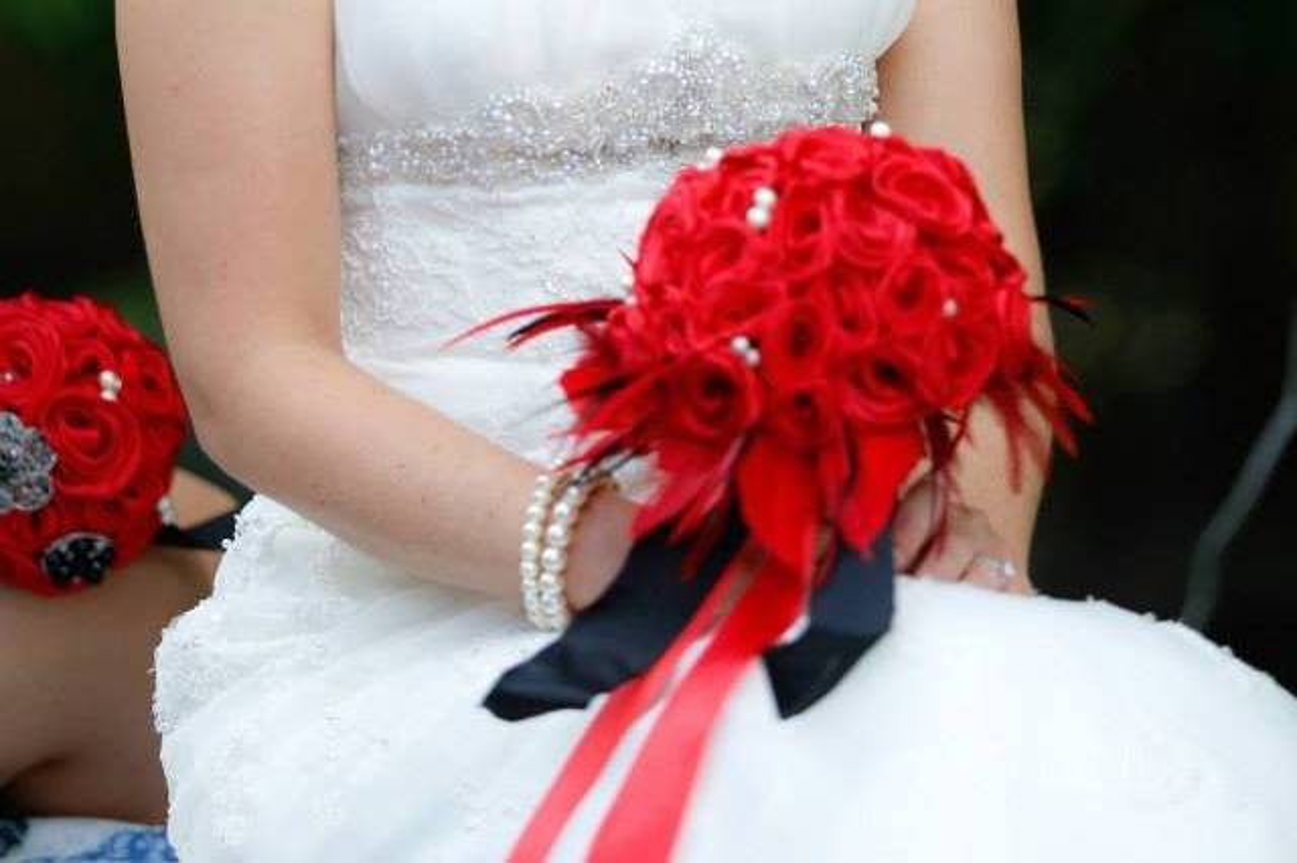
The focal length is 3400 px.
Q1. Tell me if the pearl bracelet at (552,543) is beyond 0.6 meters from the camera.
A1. yes

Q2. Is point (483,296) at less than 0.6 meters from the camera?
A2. no

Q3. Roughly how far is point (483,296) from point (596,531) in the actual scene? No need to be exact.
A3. ~0.2 meters

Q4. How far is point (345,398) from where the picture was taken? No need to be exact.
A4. ~1.4 meters

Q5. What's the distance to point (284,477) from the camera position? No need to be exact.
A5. ~1.4 meters

